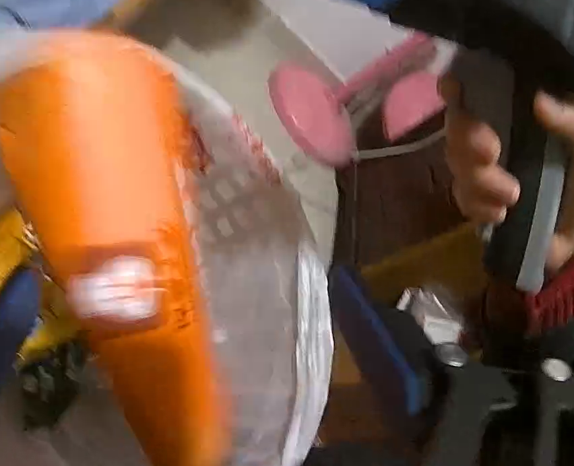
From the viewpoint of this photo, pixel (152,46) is 88 centimetres away.
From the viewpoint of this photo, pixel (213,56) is 106 centimetres away.
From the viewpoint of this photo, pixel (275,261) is 28 centimetres away.
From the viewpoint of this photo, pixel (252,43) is 126 centimetres away.
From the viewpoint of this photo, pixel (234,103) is 105 centimetres away.
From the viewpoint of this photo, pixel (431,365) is 8 centimetres away.
